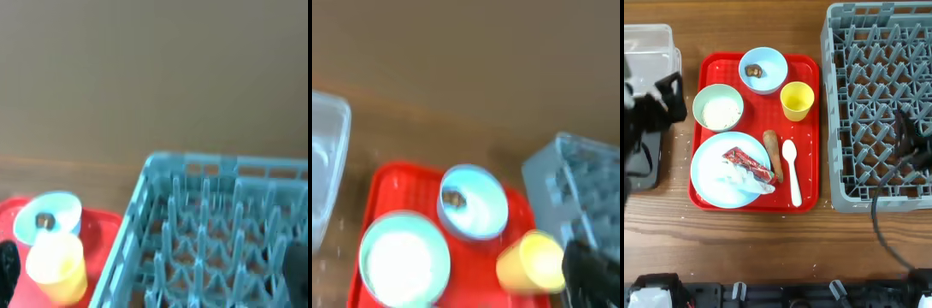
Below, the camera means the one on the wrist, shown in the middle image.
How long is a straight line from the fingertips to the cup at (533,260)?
334 mm.

